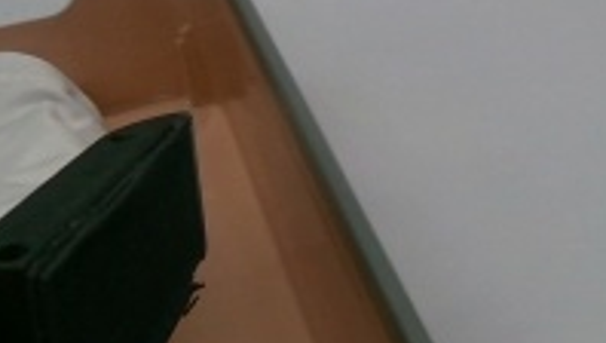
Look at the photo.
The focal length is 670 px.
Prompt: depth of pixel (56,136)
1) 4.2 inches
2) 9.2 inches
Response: 2) 9.2 inches

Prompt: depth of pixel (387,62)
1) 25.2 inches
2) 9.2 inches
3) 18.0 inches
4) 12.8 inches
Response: 4) 12.8 inches

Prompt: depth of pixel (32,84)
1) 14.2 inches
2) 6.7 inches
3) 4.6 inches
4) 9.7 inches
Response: 4) 9.7 inches

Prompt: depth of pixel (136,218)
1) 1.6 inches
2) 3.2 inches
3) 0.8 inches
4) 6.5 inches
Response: 2) 3.2 inches

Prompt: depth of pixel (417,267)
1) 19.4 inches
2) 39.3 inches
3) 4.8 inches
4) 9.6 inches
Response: 4) 9.6 inches

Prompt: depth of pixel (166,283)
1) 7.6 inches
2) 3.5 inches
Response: 2) 3.5 inches

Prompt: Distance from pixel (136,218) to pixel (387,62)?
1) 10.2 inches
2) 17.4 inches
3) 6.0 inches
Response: 1) 10.2 inches

